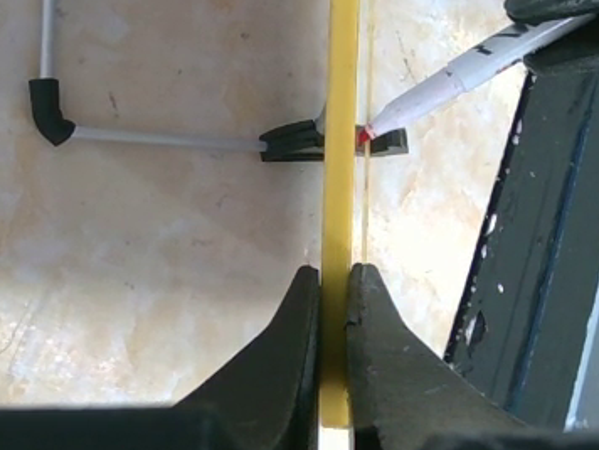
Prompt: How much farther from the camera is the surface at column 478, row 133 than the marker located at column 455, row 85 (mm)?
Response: 237 millimetres farther.

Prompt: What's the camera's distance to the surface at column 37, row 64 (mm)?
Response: It's roughly 282 millimetres from the lens.

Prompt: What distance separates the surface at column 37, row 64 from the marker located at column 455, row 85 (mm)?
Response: I get 169 millimetres.

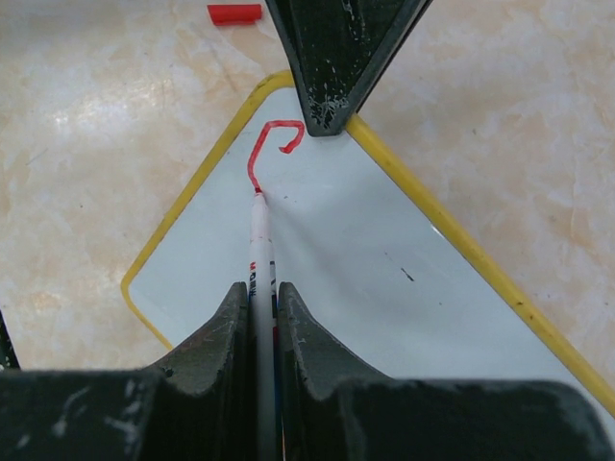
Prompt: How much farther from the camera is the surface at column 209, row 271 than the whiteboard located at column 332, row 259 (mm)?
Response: 33 millimetres farther.

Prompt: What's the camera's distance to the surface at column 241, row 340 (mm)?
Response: It's roughly 92 millimetres from the lens.

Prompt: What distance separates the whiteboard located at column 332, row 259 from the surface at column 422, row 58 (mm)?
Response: I get 245 millimetres.

